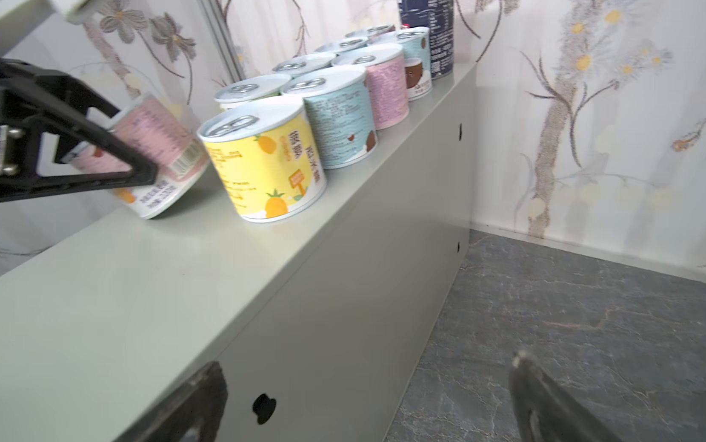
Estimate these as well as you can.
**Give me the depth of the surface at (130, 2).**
Roughly 64.7 cm

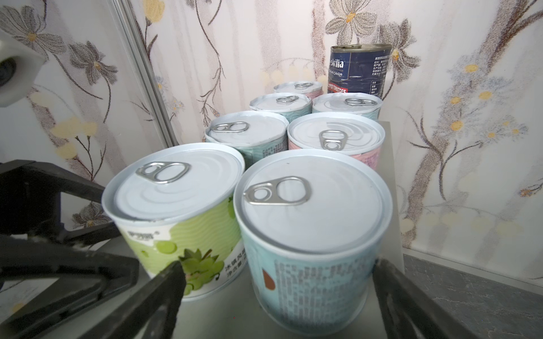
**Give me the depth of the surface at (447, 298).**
Roughly 41.6 cm

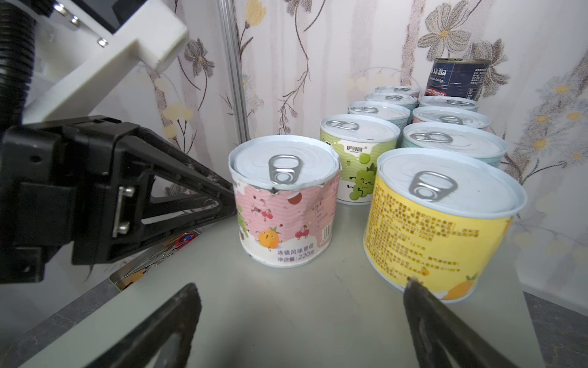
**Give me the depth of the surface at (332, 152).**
Roughly 15.0 cm

